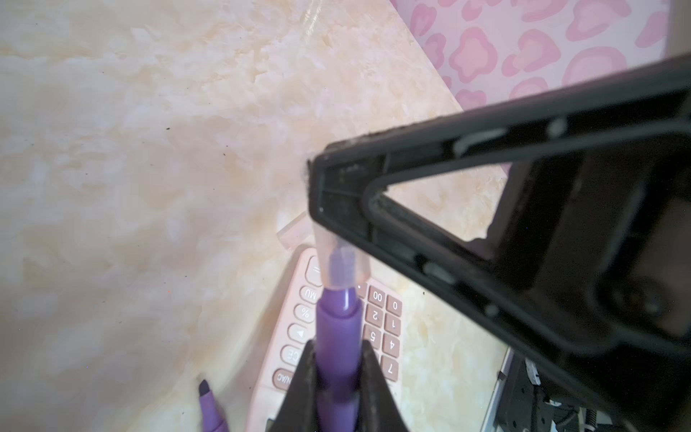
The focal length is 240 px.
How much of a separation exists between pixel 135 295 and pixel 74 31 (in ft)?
0.680

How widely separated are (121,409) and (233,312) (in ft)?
0.242

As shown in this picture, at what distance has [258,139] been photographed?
0.794ft

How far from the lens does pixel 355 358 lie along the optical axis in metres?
0.071

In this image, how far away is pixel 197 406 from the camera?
0.157 m

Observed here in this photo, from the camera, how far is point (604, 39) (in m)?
0.371

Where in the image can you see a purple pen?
(339, 328)

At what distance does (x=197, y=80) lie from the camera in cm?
23.2

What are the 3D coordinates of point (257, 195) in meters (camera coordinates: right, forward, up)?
(-0.072, 0.223, 0.017)

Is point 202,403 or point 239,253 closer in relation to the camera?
point 202,403

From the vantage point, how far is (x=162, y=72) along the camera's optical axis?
8.60 inches

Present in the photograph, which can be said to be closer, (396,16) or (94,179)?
(94,179)

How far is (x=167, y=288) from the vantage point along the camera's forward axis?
0.556ft

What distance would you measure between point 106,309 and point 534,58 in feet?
2.131

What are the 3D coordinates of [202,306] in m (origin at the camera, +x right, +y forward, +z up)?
(-0.097, 0.176, -0.061)

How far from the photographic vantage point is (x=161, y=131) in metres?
0.202

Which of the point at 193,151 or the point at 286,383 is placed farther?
the point at 193,151

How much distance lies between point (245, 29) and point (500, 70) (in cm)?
46.4
